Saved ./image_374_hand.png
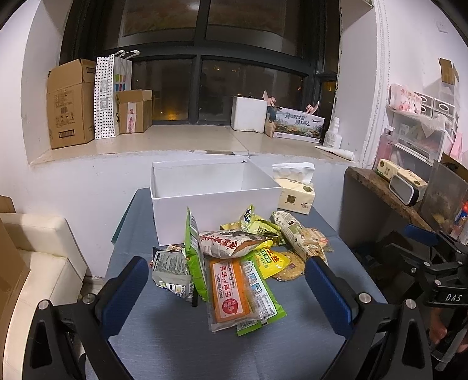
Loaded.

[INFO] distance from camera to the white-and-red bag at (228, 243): 10.9 inches
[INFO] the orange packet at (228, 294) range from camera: 10.6 inches
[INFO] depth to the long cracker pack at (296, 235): 14.8 inches
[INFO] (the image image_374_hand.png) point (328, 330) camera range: 9.2 inches
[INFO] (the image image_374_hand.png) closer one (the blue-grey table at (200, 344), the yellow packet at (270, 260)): The blue-grey table
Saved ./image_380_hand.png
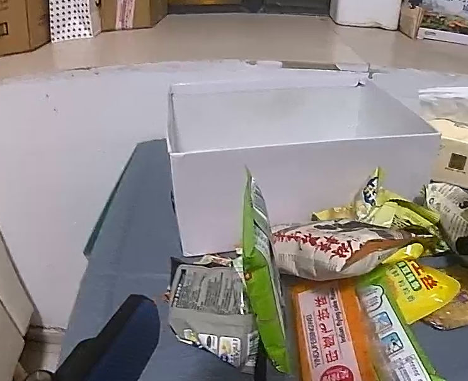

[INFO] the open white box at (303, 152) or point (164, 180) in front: The open white box at (303, 152)
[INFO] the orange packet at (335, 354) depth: 10.4 inches
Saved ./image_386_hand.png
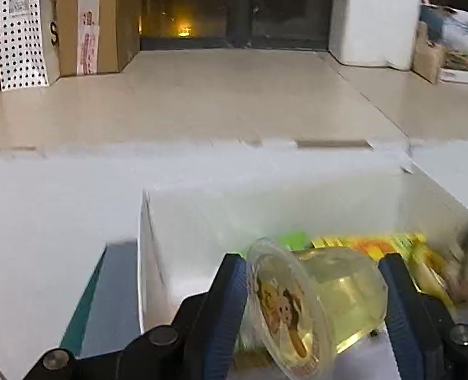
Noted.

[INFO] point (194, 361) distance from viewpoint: 3.1 inches
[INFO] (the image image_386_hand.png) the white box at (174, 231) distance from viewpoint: 14.5 inches
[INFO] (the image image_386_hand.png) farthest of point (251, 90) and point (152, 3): Point (152, 3)
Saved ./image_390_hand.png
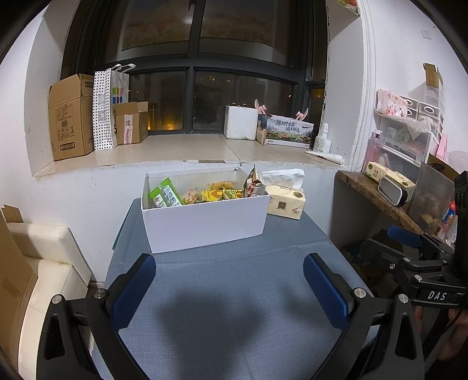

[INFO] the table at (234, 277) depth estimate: 13.5 inches
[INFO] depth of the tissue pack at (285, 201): 20.4 inches
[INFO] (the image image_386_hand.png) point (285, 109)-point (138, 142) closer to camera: Point (138, 142)
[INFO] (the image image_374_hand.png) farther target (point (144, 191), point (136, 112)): Point (136, 112)
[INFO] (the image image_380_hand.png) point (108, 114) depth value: 24.2 inches
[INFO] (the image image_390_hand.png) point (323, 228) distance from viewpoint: 35.0 inches
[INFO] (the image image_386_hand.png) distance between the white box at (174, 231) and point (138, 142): 4.4 inches
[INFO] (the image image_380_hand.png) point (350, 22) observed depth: 34.1 inches
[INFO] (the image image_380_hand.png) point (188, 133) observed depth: 21.6 inches
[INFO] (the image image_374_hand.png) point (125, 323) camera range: 8.2 inches
